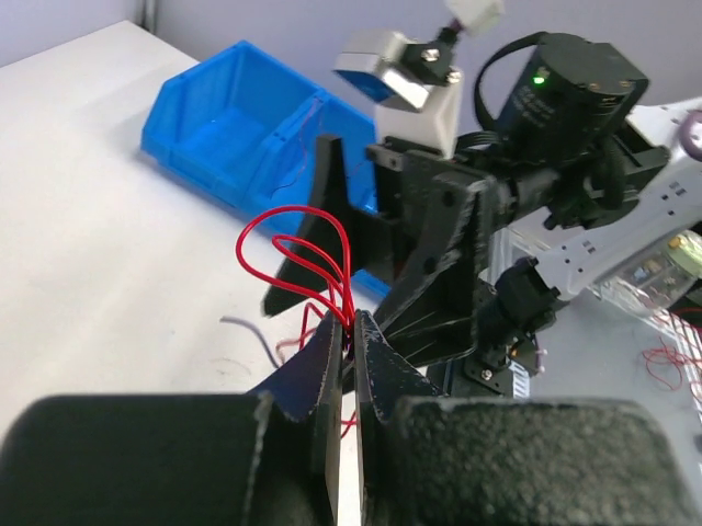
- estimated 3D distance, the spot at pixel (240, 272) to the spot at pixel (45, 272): 20.4 centimeters
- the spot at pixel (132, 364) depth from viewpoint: 42.6 centimeters
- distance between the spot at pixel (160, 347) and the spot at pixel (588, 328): 71.9 centimeters
